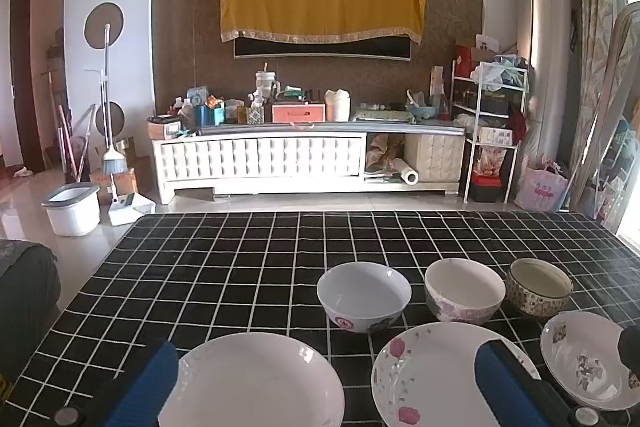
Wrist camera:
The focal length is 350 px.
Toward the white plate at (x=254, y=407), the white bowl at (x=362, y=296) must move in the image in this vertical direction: down.
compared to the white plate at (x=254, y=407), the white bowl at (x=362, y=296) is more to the right in this shot.
